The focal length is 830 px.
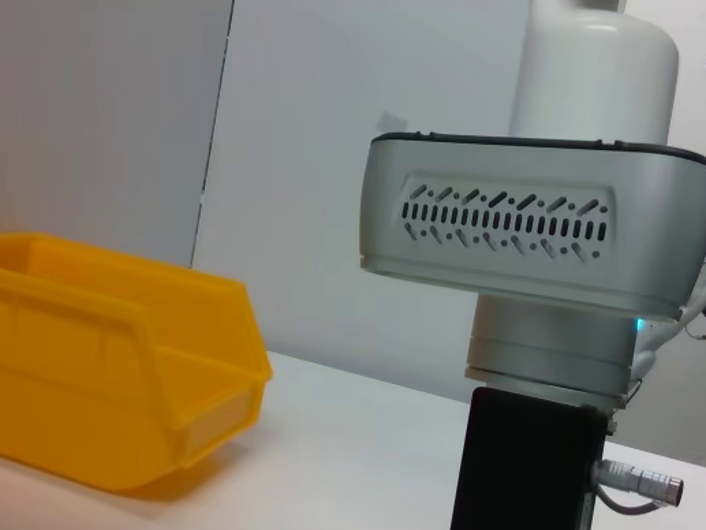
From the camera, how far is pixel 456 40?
844 mm

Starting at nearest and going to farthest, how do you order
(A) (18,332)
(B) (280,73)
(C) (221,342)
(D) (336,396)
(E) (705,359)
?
(A) (18,332) < (C) (221,342) < (D) (336,396) < (B) (280,73) < (E) (705,359)

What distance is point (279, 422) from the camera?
67.9 cm

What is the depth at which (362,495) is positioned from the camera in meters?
0.571

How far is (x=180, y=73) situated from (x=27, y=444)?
43.2cm

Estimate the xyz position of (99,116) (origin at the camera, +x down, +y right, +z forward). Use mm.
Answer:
(-126, -215, 698)

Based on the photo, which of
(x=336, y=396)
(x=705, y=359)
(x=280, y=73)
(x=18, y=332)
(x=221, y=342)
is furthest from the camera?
(x=705, y=359)

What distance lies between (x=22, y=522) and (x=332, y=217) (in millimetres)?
507

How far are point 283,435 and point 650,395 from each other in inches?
83.15

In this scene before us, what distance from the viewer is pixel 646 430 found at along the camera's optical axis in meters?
2.540

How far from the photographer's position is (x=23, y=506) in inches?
18.31

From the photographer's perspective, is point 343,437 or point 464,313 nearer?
point 343,437

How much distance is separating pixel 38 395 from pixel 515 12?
58.3cm

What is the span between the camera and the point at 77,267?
0.621 m

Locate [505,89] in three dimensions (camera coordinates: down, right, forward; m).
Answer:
(-0.176, 0.153, 0.841)

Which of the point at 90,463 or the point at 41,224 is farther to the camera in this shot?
the point at 41,224

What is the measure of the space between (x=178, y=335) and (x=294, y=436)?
0.128 m

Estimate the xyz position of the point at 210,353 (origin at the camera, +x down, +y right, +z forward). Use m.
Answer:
(0.064, -0.102, 0.597)

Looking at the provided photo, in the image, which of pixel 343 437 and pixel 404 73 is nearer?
pixel 343 437

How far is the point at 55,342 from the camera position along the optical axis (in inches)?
19.20

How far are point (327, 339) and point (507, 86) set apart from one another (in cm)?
32.5

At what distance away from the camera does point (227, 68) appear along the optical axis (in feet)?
2.949

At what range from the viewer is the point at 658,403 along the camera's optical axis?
252.5cm
